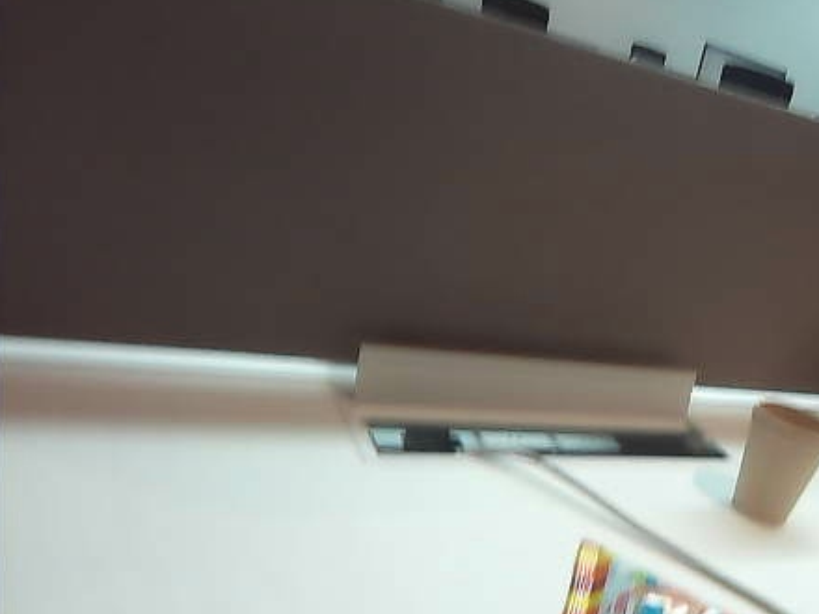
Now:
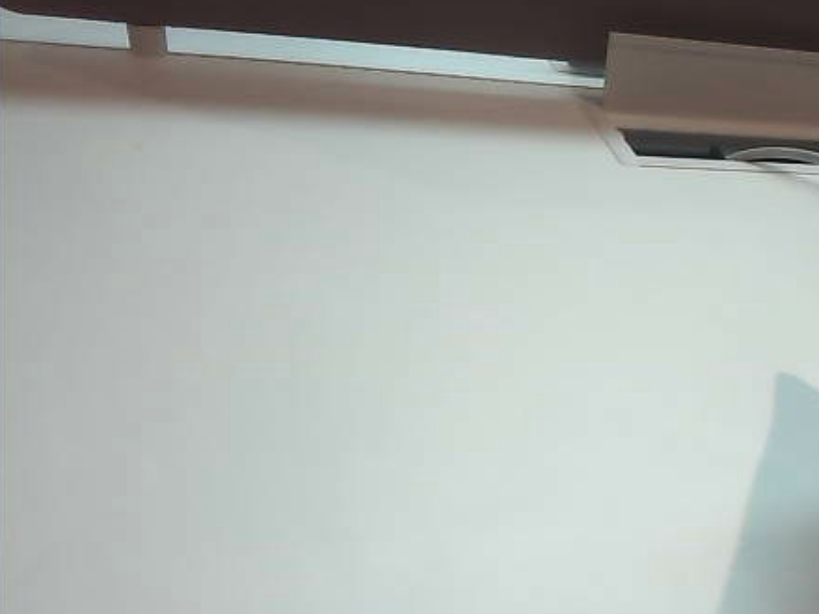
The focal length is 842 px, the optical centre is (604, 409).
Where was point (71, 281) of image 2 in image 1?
out of view
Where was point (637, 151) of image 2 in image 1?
[381, 448]
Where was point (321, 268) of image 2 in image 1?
[67, 601]
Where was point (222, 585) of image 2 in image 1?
out of view
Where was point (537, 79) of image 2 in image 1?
[297, 371]
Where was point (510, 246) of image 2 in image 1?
[251, 561]
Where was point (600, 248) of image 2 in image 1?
[334, 557]
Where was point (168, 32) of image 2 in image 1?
out of view
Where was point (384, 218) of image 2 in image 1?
[133, 539]
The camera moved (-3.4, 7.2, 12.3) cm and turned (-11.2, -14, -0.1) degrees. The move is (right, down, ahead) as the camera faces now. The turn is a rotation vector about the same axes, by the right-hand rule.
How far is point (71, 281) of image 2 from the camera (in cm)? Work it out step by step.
In image 1: out of view, so can't triangulate
Depth by eye ≈ 35.9 cm
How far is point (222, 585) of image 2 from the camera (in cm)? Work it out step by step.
In image 1: out of view, so can't triangulate
Depth by eye ≈ 24.9 cm
